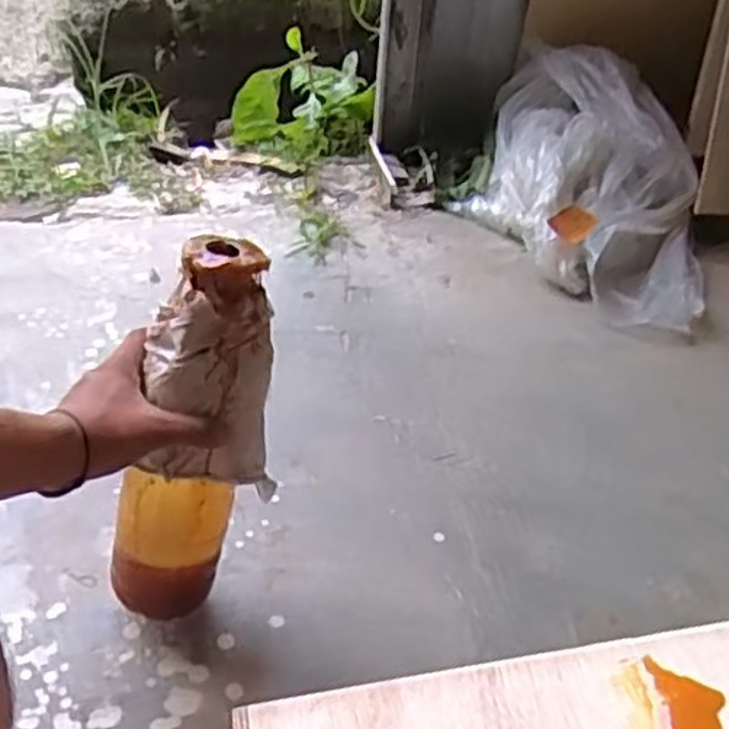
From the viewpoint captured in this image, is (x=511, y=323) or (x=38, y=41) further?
(x=38, y=41)

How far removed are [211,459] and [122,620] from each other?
0.205 meters

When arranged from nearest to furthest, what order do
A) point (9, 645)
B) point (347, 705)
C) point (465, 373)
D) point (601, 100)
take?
point (347, 705), point (9, 645), point (465, 373), point (601, 100)

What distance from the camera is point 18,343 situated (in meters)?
1.031

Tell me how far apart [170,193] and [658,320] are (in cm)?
73.7

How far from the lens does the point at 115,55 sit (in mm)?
1696

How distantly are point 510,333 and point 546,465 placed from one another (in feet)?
0.807

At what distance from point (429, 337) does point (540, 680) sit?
1.936 ft

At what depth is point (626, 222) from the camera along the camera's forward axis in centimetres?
125.3

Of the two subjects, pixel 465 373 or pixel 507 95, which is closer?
pixel 465 373

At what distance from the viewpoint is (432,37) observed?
139.6 cm

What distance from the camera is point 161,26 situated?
5.567 feet

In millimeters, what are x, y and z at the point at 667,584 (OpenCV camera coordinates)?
(275, 200, 818)

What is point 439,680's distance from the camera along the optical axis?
22.12 inches

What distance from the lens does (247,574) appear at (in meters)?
0.791

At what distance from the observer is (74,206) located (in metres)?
1.306

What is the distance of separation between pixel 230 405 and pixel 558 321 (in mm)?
642

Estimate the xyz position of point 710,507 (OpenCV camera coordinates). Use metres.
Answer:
(0.347, 0.143, 0.902)

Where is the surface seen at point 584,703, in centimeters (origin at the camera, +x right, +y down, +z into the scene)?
(13.2, 20.4, 54.1)

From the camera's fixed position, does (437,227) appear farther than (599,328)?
Yes

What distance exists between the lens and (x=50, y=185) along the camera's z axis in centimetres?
135.8

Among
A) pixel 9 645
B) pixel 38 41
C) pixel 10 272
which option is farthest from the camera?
pixel 38 41

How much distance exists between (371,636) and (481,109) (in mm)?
991
